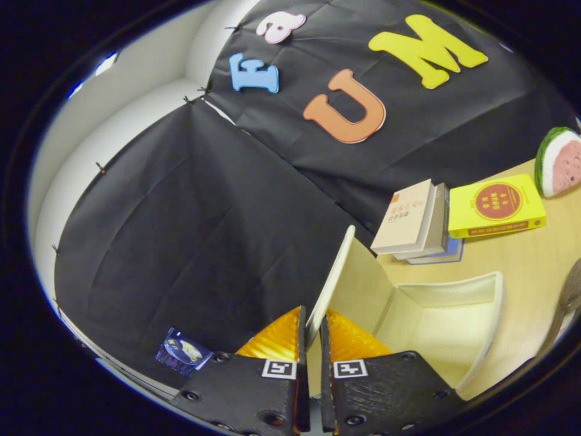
Input: What's the depth to the spot at <281, 148>, in centimeters?
Output: approximately 101.4 cm
Input: Depth estimate for the spot at <318, 287>, please. [centimeters]
Output: approximately 92.1 cm
Input: Estimate the real-world distance between the spot at <287, 261> and the spot at <177, 255>. [centimeters]
Output: approximately 56.6 cm
Input: How far is the spot at <318, 287> away from the spot at <281, 148>, in centimeters?
Output: approximately 86.7 cm
Input: distance camera the spot at <177, 255>
[centimeters]
Output: approximately 83.1 cm
Input: How far would I have to move to get from the spot at <342, 188> to the spot at <397, 223> in a straight line, in centimeters?
Output: approximately 49.4 cm
Input: What is the depth separation between the spot at <397, 223> and the spot at <342, 188>, the farther of the two, in centimeters?
Output: approximately 45.1 cm
